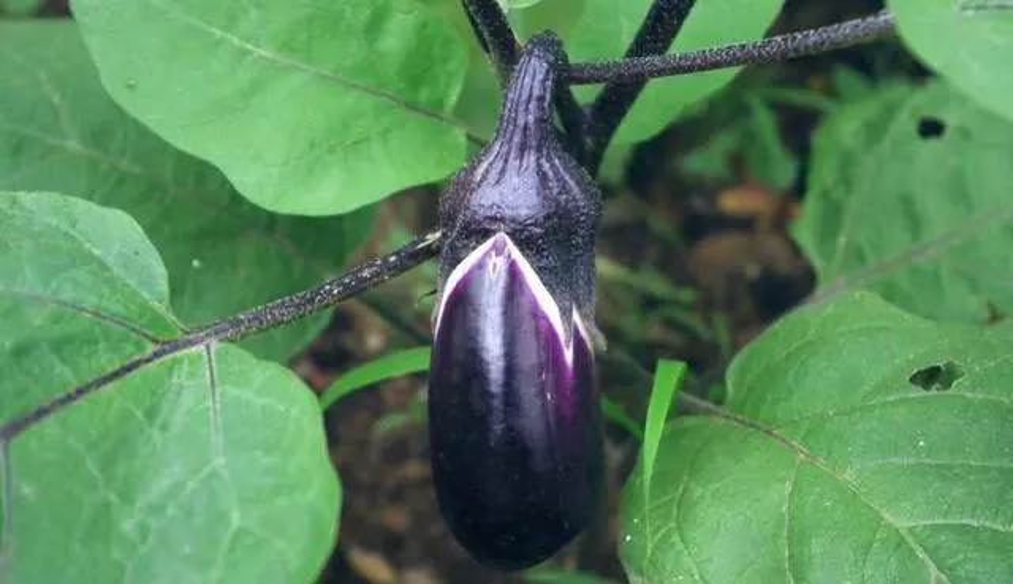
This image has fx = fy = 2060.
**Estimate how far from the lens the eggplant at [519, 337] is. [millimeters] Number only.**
664

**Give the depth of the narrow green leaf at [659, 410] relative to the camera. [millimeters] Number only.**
722

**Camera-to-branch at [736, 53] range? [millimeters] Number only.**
683

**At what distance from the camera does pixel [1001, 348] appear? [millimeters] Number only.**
734

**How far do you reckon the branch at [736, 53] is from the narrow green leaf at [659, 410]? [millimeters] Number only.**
129

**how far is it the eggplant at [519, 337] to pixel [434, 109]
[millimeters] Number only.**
149

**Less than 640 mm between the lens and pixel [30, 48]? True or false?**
false

